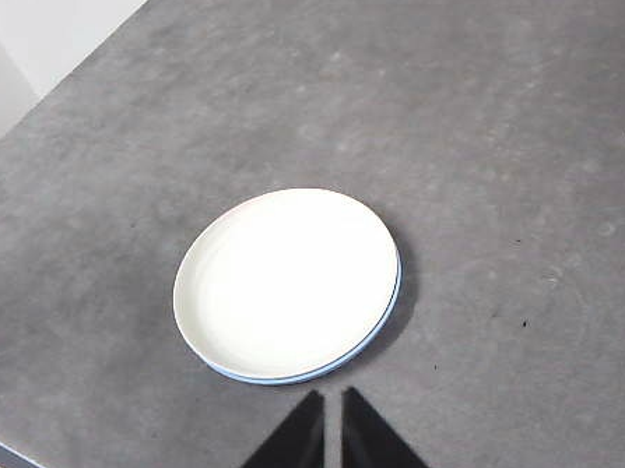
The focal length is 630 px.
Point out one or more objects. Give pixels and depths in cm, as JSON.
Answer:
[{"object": "white plate", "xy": [284, 282], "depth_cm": 57.6}]

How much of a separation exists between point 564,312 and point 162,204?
441mm

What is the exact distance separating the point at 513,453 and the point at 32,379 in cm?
43.6

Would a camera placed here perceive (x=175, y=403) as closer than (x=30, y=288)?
Yes

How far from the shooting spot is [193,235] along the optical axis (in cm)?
67.0

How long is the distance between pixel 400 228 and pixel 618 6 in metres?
0.391

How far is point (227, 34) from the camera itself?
0.930m

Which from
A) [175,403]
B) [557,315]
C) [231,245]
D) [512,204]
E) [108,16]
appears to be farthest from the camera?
[108,16]

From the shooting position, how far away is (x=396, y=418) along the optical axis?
46.9 cm

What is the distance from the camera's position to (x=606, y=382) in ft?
1.454

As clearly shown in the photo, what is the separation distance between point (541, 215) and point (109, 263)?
43.8 cm

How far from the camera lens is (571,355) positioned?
46.3cm

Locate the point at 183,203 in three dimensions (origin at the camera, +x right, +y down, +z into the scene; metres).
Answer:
(-0.143, -0.034, 0.708)

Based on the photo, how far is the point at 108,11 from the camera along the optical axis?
128.4 cm

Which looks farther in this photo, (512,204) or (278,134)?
(278,134)

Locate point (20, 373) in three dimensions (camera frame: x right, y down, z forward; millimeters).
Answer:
(-277, 133, 605)

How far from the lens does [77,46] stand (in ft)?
4.665

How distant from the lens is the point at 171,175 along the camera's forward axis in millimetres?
747
